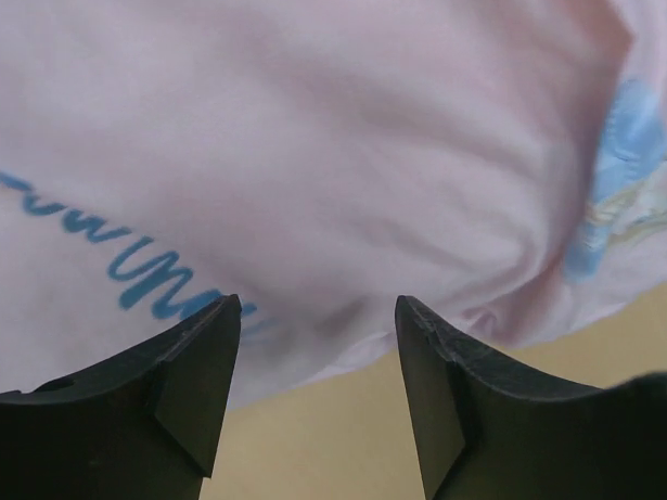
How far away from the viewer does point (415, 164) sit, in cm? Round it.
19 centimetres
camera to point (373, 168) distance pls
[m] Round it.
0.19 metres
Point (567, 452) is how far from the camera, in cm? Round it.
5 centimetres
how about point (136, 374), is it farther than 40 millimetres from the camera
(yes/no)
yes
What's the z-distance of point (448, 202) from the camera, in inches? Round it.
8 inches
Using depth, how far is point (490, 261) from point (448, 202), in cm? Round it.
4 centimetres
